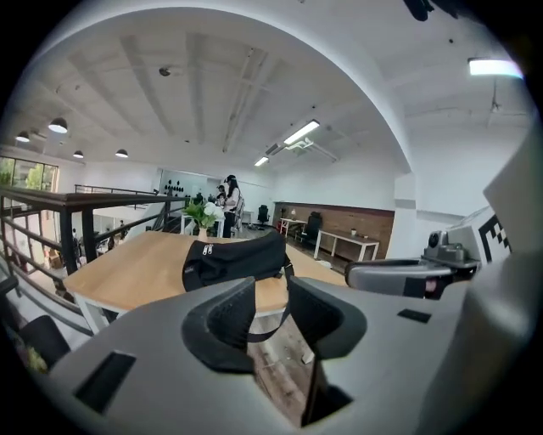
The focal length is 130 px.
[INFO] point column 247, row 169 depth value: 5797 millimeters
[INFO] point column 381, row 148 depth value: 2195 millimeters
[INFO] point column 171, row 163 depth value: 4548 millimeters
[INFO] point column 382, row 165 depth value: 2228 millimeters
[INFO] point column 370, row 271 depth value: 97 millimeters
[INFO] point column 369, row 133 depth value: 2206 millimeters
